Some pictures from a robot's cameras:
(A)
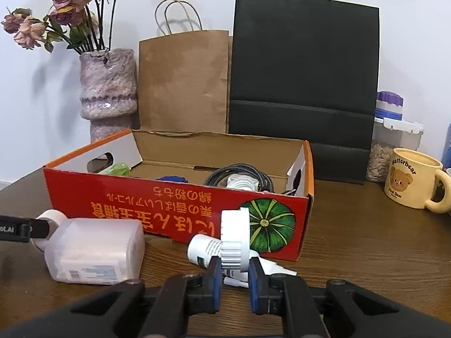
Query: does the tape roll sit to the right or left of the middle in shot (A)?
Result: Left
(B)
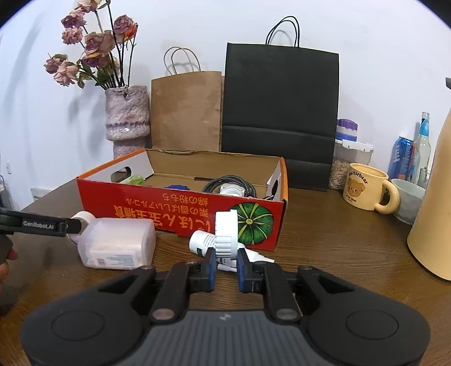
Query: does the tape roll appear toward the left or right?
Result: Left
